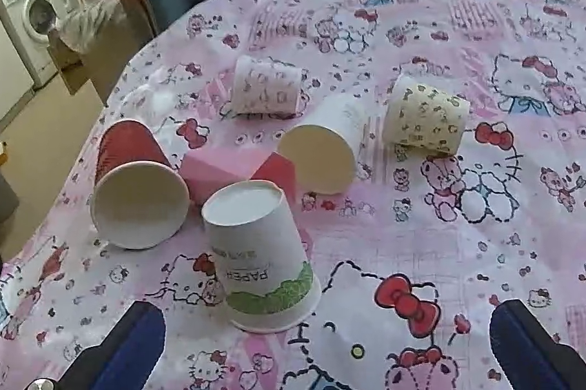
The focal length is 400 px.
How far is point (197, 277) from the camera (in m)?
0.309
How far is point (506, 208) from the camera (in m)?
0.317
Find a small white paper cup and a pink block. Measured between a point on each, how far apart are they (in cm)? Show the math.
Small white paper cup: at (426, 116), depth ≈ 34.4 cm
Pink block: at (208, 168), depth ≈ 32.3 cm
Offset in the image plane ≈ 19.5 cm
Depth offset = 34.4 − 32.3 = 2.1 cm
Distance = √(offset in the image plane² + depth offset²) = √(19.5² + 2.1²) = 19.6 cm
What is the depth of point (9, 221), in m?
1.231
